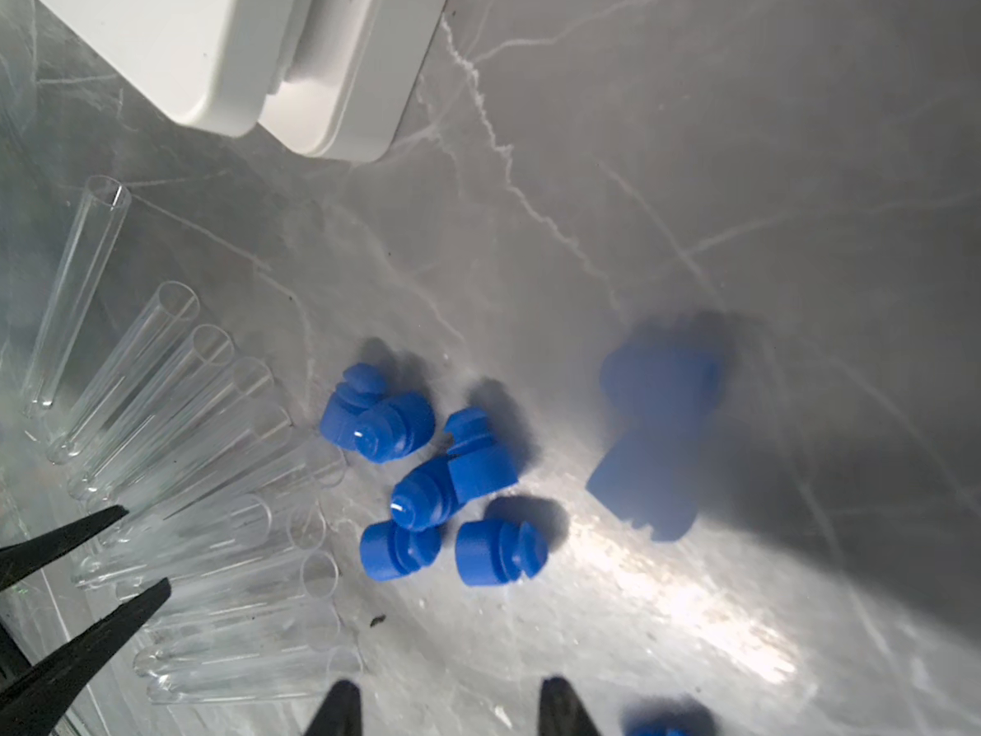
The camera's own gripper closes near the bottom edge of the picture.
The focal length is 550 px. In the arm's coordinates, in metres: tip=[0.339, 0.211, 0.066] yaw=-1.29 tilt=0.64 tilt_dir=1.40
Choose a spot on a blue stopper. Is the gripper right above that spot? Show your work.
Blue stopper: at (503, 554)
Spot straight below the gripper: (556, 575)
Offset right in the image ≈ -0.009 m
Offset up in the image ≈ 0.008 m
Image right, in the arm's axes = (cos(yaw), sin(yaw)) = (cos(-1.29), sin(-1.29)) = (0.277, -0.961)
Image up, in the arm's axes = (-sin(yaw), cos(yaw)) = (0.961, 0.277)
Move = offset right · image right + offset up · image up = -0.009 · (0.277, -0.961) + 0.008 · (0.961, 0.277) = (0.005, 0.011) m
Target = tip + move = (0.339, 0.211) + (0.005, 0.011) = (0.344, 0.222) m
Length of the move = √(0.005² + 0.011²) = 0.012 m
Lined up (within 0.02 m)? 0.012 < 0.02, so yes
